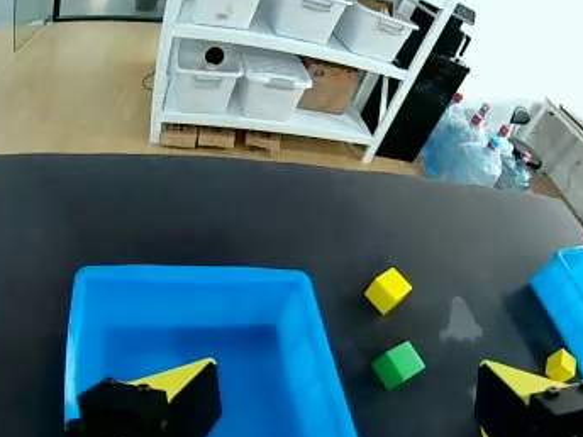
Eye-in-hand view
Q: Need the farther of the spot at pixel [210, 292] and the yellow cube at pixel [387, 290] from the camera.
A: the yellow cube at pixel [387, 290]
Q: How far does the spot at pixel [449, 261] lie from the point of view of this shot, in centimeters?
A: 42.9 cm
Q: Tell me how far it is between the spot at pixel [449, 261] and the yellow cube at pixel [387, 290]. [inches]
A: 5.8 in
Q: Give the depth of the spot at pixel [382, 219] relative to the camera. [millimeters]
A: 445 mm
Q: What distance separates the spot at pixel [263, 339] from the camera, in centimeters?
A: 28.9 cm
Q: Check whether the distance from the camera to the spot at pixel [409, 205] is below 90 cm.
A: yes
